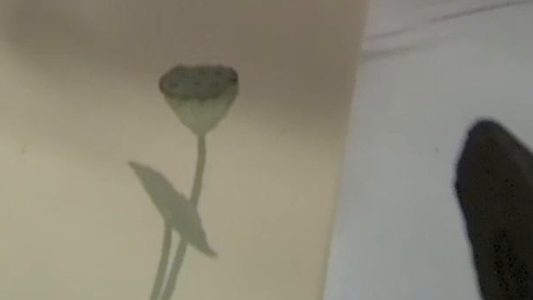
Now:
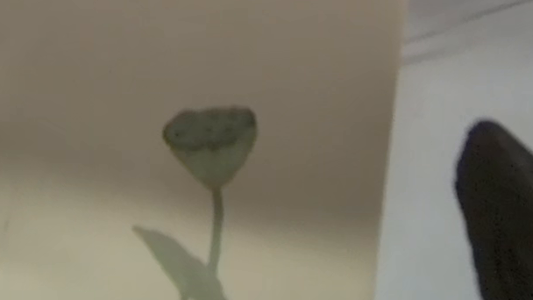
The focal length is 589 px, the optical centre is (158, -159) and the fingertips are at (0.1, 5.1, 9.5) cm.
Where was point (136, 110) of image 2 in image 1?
[138, 62]
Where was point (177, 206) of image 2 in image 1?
[167, 147]
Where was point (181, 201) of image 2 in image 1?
[171, 143]
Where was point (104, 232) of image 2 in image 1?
[104, 163]
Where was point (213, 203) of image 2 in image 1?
[197, 147]
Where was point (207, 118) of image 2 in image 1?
[197, 74]
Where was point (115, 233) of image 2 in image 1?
[113, 166]
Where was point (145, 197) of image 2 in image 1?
[140, 137]
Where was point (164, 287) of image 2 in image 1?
[151, 216]
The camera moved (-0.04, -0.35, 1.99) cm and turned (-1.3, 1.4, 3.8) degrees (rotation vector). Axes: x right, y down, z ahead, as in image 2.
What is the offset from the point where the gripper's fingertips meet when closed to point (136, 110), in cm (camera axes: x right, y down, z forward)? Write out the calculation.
Same point in image 1: (138, 62)
Lens distortion: small
Corrected for the turn = (138, 62) rotated by (1.3, -1.4, -3.8) degrees = (138, 48)
Parallax in y = 48 − 110 = -62 px
Pixels from centre = 48 − (-159) = 207 px
Depth = (focal length × move down − pixels from centre × move ahead) / parallax = (589 × (-0.35) − 207 × 1.99) / (-62) = (-206.15 − 411.93) / (-62) = -618.08 / (-62) = 10.0 cm
Right of the camera ≈ -0.4 cm
Down from the camera ≈ 4.3 cm
From the fingertips = (right, down, depth) − fingertips = (-0.4, 4.3, 10.0) − (0.1, 5.1, 9.5) = (-0.5, -0.8, 0.5) cm
Between the fingers? maybe
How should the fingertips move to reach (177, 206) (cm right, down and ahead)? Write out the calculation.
Same point in image 1: (167, 147)
Lens distortion: small
Corrected for the turn = (167, 147) rotated by (1.3, -1.4, -3.8) degrees = (172, 129)
Parallax in y = 129 − 206 = -77 px
Pixels from centre = 129 − (-159) = 288 px
Depth = (focal length × move down − pixels from centre × move ahead) / parallax = (589 × (-0.35) − 288 × 1.99) / (-77) = (-206.15 − 573.12) / (-77) = -779.27 / (-77) = 10.1 cm
Right of the camera ≈ 0.3 cm
Down from the camera ≈ 5.9 cm
From the fingertips = (right, down, depth) − fingertips = (0.3, 5.9, 10.1) − (0.1, 5.1, 9.5) = (0.2, 0.8, 0.6) cm
Between the fingers? yes
